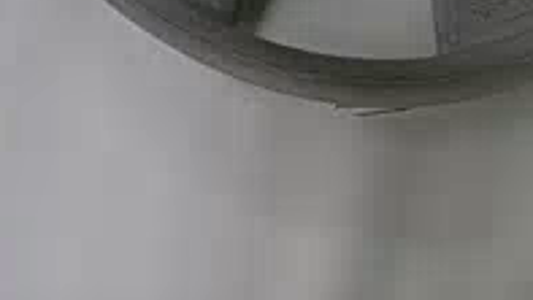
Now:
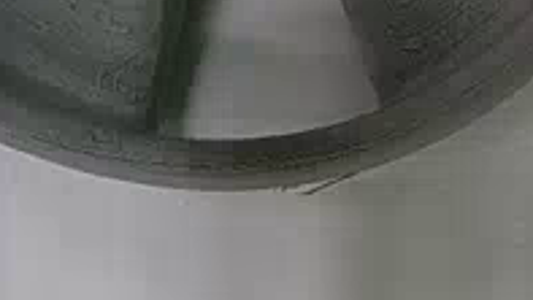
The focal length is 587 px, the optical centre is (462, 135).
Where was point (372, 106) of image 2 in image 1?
[430, 52]
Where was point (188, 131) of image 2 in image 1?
[264, 32]
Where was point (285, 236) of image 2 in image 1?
[322, 150]
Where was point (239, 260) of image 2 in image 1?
[276, 161]
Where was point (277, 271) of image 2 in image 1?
[307, 179]
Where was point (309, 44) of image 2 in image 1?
out of view
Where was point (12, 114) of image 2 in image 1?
out of view
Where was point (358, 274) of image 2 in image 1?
[377, 201]
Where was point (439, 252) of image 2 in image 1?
[454, 200]
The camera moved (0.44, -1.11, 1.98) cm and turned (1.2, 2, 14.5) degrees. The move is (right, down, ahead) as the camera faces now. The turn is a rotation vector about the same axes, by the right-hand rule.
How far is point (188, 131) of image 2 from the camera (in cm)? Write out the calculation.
Same point in image 1: (264, 32)
Lens distortion: small
Corrected for the turn = (264, 32) rotated by (-1.2, -2, -14.5) degrees = (223, 99)
Disparity in x = 223 - 188 = 35 px
Pixels from centre = 223 - 462 = -239 px
Depth = (focal length * move right - pixels from centre * move ahead) / disparity = (587 * 0.44 - (-239) * 1.98) / 35 = (258.28 - (-473.22)) / 35 = 731.5 / 35 = 20.9 cm
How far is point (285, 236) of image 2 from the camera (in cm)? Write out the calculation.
Same point in image 1: (322, 150)
Lens distortion: small
Corrected for the turn = (322, 150) rotated by (-1.2, -2, -14.5) degrees = (310, 200)
Disparity in y = 200 - 236 = -36 px
Pixels from centre = 200 - 135 = 65 px
Depth = (focal length * move down - pixels from centre * move ahead) / disparity = (587 * (-1.11) - 65 * 1.98) / (-36) = (-651.57 - 128.7) / (-36) = -780.27 / (-36) = 21.7 cm
